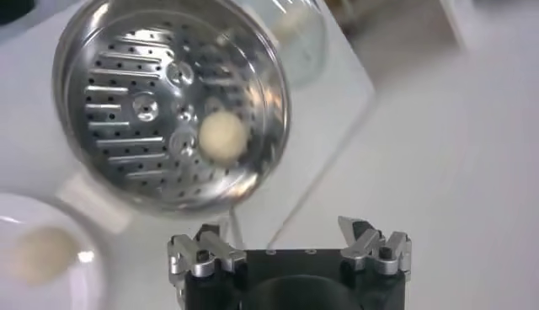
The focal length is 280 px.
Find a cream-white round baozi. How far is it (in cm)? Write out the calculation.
Pixel: (222, 135)
Opposite edges: (203, 121), (242, 152)
Size in pixels = √((242 - 203)² + (152 - 121)²) = 50 px
Actual size ≈ 7.4 cm
Depth = focal length · actual size / size in pixels = 280 · 7.4 / 50 = 41.4 cm
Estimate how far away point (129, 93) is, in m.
0.38
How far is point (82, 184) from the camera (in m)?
0.31
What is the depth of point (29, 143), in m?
0.43
